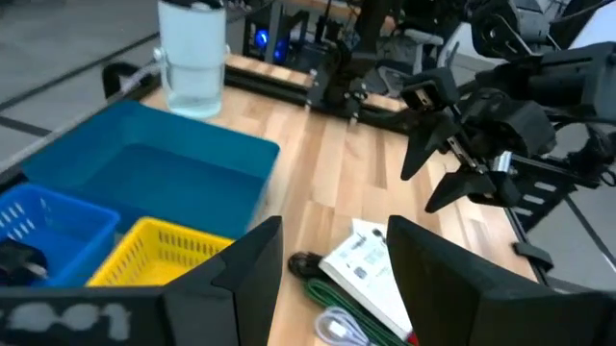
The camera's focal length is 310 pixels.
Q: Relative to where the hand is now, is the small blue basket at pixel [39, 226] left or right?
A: Left
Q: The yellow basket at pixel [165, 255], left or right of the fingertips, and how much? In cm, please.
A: Left 17.3 cm
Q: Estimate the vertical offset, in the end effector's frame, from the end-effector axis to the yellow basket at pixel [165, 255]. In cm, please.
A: Down 14.6 cm
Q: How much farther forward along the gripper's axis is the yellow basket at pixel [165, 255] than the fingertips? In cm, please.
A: 19.8 cm
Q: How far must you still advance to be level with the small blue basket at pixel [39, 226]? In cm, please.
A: 21.0 cm
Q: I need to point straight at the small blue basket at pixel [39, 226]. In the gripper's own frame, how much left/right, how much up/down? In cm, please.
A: Left 31.6 cm, down 11.7 cm
